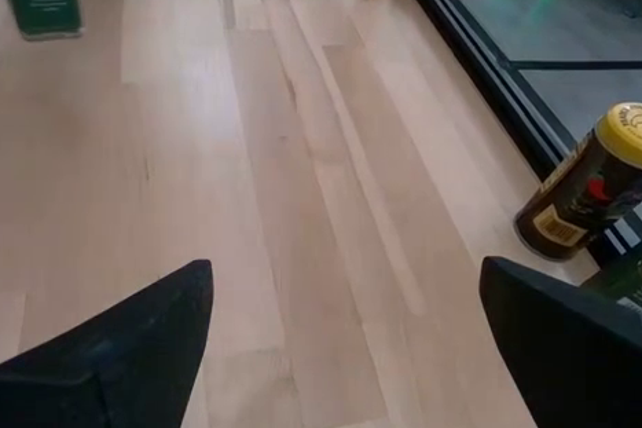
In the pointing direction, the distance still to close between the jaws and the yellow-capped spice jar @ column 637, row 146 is six inches.
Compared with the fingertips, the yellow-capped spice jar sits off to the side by seven inches to the right.
